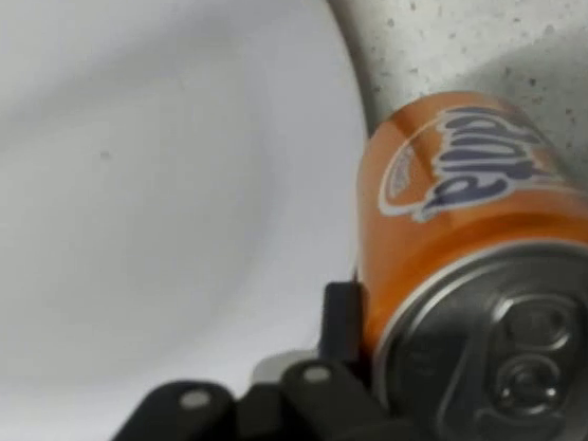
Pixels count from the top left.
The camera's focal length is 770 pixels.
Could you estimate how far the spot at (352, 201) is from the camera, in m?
It's roughly 0.260m from the lens.
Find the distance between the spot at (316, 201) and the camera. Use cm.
It's 26.5cm away.
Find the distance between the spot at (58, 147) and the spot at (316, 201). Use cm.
8.9cm or so.
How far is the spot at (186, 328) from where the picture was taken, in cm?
It's roughly 30.0cm from the lens.
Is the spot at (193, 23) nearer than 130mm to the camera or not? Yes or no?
no
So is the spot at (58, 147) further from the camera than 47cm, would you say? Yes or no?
no
